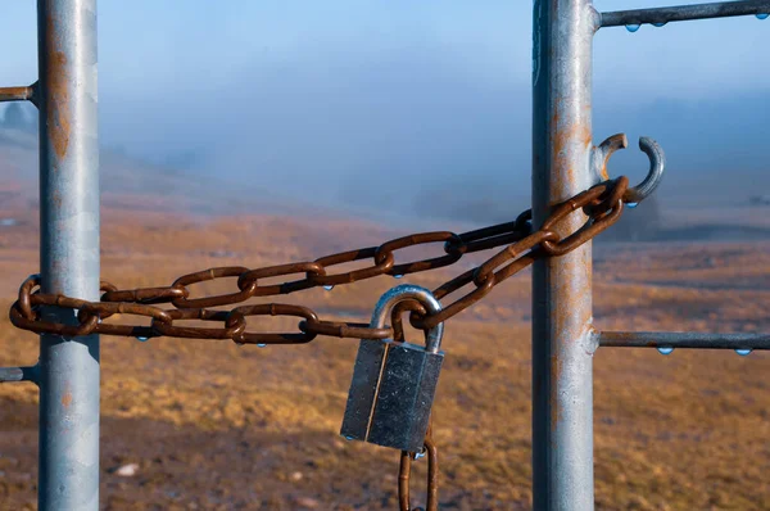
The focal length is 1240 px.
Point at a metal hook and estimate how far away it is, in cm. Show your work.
Pixel: (651, 175)
Opposite edges: (597, 147), (660, 180)
Size in the image = √((660 - 597)² + (180 - 147)²) = 71 px
Actual size ≈ 4.0 cm
Depth = focal length · actual size / size in the image = 1240 · 4.0 / 71 = 69.9 cm
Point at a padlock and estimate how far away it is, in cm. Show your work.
Pixel: (394, 380)
Opposite edges: (380, 444), (415, 285)
Size in the image = √((415 - 380)² + (444 - 285)²) = 163 px
Actual size ≈ 9.3 cm
Depth = focal length · actual size / size in the image = 1240 · 9.3 / 163 = 70.7 cm
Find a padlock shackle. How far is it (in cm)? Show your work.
Pixel: (407, 295)
Opposite edges: (383, 295), (443, 330)
Size in the image = √((443 - 383)² + (330 - 295)²) = 69 px
Actual size ≈ 4.0 cm
Depth = focal length · actual size / size in the image = 1240 · 4.0 / 69 = 71.9 cm
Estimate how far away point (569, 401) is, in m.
0.704
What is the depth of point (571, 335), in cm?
70.2
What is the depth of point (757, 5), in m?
0.680
